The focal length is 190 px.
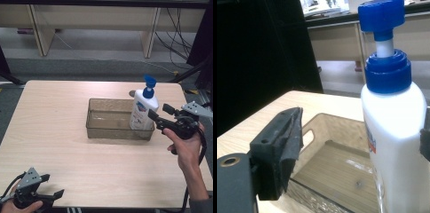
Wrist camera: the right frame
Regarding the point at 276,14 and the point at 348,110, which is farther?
the point at 276,14

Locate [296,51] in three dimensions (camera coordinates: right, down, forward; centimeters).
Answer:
(-20.6, -42.5, 153.2)

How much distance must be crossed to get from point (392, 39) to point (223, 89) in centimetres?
139.0

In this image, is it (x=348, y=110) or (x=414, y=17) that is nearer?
(x=348, y=110)

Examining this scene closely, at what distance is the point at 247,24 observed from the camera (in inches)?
54.46

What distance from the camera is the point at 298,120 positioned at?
3.75 inches

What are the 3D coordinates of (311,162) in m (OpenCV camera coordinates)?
(-0.024, 0.115, 0.405)

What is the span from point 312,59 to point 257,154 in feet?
4.87

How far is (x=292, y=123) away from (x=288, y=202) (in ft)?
0.98

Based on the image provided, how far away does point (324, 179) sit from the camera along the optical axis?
0.36m

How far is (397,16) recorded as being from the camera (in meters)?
0.12

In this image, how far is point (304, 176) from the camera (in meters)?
0.38

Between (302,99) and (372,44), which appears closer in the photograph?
(302,99)

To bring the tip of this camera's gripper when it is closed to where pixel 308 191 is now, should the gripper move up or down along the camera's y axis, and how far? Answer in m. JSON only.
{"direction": "down", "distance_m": 0.107}

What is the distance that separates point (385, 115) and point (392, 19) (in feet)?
0.21

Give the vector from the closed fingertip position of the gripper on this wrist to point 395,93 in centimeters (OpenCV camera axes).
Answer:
(3.4, -1.6, 3.1)

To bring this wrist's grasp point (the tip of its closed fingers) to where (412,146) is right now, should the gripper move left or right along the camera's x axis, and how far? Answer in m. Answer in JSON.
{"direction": "right", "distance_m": 0.040}

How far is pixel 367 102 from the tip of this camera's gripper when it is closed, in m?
0.05

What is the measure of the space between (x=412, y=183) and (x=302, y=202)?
216mm

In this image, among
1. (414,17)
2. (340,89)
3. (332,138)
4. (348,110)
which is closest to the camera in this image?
(332,138)

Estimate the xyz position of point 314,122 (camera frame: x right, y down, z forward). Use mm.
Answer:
(-16, 34, 408)

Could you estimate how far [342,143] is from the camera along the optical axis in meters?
0.42

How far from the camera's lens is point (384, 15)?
0.12 meters

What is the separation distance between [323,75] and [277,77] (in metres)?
1.04

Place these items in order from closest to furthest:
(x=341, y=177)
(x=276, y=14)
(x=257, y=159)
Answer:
1. (x=257, y=159)
2. (x=341, y=177)
3. (x=276, y=14)

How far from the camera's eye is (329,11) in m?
1.75

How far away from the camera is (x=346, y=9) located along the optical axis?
5.681ft
